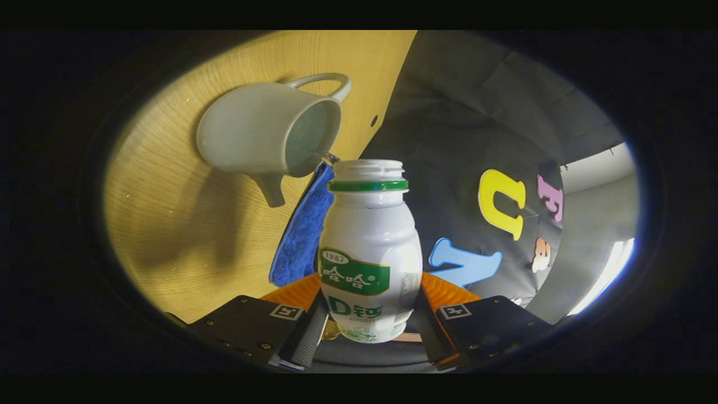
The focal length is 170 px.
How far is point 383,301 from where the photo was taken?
0.088m

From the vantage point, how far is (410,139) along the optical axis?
567 mm

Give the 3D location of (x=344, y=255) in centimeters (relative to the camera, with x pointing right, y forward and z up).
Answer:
(-0.8, 8.3, -2.3)

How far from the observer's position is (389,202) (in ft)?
0.278

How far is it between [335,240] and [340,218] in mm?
13

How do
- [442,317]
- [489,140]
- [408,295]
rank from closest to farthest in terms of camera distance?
[442,317]
[408,295]
[489,140]

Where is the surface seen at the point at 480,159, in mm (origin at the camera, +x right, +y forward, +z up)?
(510, 528, 267)

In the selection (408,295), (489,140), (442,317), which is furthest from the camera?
(489,140)

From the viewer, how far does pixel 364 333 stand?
3.82 inches

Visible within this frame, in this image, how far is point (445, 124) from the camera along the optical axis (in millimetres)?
505

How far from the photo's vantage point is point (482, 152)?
50.9 centimetres

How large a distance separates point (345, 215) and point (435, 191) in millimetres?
524

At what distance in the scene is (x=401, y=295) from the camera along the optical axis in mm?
91

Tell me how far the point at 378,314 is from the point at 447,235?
1.658ft

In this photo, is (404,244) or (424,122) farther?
(424,122)

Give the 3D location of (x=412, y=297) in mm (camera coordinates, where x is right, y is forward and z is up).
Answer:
(35, 98, -62)

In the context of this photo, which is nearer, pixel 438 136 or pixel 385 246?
pixel 385 246

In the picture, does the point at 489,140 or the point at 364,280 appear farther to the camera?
the point at 489,140

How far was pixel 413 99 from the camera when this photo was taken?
1.570ft

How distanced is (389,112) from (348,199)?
634 mm

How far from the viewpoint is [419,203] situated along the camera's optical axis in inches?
20.58

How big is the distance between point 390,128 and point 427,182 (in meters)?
0.273
